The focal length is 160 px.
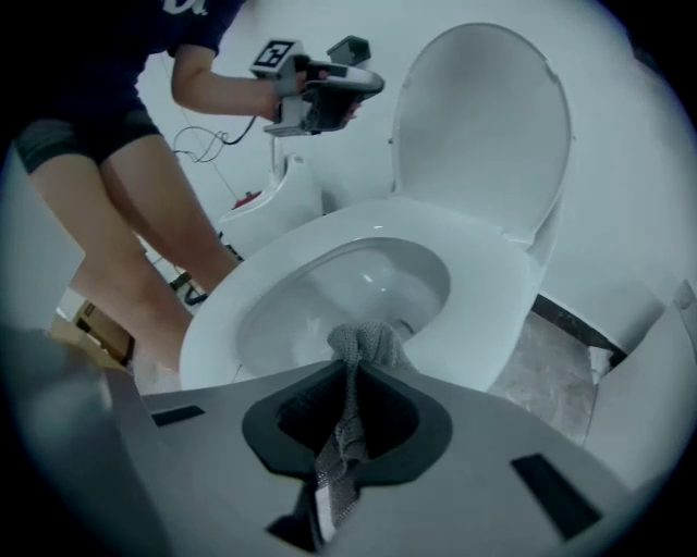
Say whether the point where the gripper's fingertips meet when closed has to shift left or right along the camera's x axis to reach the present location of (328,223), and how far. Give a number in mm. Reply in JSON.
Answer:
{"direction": "left", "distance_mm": 40}

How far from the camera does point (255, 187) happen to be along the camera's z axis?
115.4cm

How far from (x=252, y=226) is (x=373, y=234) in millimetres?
786

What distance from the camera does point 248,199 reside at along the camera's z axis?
103.5 centimetres

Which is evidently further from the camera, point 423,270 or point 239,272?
point 423,270

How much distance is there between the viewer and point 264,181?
1.132 meters

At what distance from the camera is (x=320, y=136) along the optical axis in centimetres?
86.6

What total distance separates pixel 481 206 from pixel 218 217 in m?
1.768

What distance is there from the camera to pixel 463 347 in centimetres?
11.7

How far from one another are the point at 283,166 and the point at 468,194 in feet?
2.854

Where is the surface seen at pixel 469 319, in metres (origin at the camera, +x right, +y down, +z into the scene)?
(0.112, 0.037, 0.136)

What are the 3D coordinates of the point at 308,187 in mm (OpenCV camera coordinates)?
(-244, -519, 838)

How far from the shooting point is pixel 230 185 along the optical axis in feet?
3.595

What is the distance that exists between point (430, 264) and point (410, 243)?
54mm

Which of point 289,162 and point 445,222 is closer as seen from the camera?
point 445,222

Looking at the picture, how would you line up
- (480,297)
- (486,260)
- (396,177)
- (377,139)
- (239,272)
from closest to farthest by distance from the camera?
(480,297), (486,260), (239,272), (396,177), (377,139)

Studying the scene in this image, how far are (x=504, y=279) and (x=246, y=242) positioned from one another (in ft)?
3.465

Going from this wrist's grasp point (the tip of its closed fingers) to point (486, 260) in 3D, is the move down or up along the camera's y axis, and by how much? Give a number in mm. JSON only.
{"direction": "up", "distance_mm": 78}

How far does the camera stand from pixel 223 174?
1.027m

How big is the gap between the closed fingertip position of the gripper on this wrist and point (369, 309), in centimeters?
32.2

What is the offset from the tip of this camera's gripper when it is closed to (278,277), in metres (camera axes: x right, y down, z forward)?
(-0.109, -0.057, 0.139)

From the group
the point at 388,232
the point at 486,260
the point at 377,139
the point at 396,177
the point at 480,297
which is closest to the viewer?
the point at 480,297

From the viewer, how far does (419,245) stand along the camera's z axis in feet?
0.882

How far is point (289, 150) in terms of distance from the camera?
114.0 cm

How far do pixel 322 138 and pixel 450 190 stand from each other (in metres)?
1.019

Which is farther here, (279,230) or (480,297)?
(279,230)

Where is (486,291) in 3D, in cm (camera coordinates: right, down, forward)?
(14.2, 1.1, 14.8)
